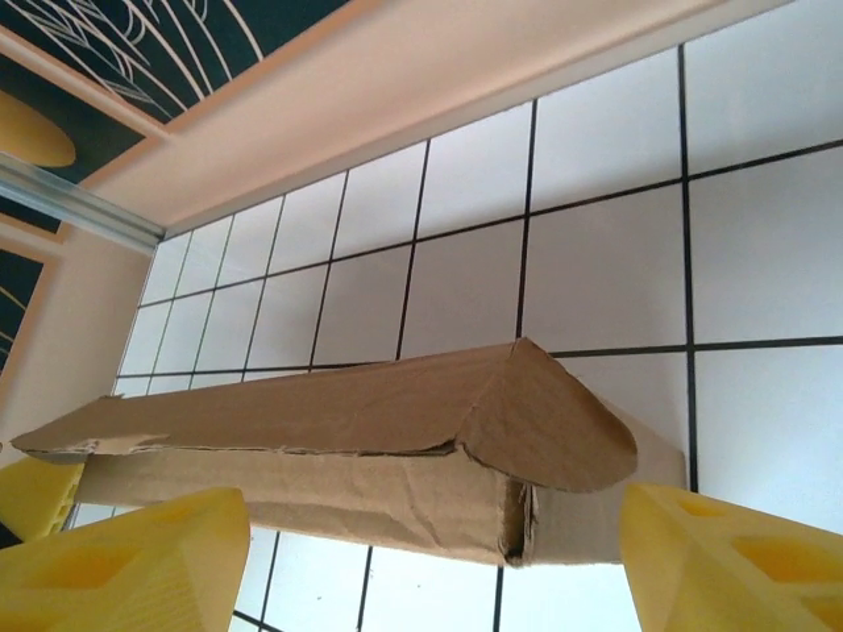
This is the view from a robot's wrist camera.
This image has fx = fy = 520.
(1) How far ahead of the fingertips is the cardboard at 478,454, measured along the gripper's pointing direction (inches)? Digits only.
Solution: 0.7
